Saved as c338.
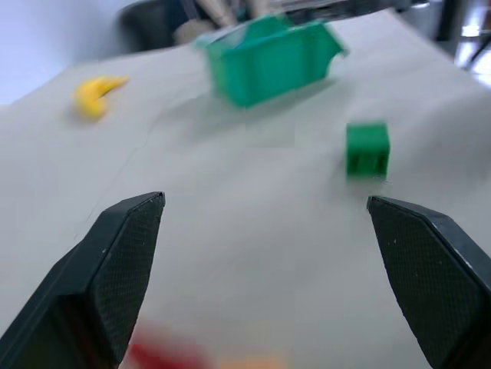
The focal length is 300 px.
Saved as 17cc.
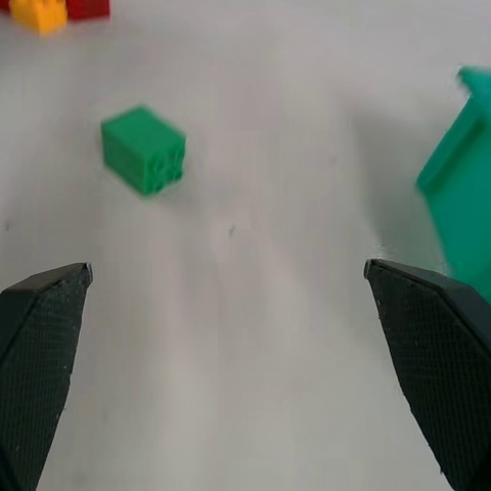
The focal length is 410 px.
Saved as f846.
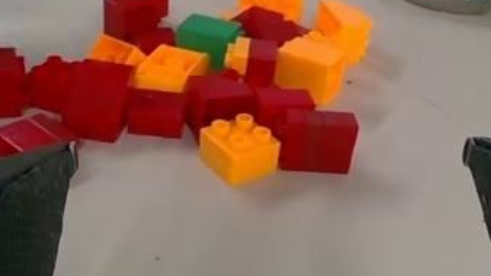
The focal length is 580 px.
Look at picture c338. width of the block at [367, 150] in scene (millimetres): 32
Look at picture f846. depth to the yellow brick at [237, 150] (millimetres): 297
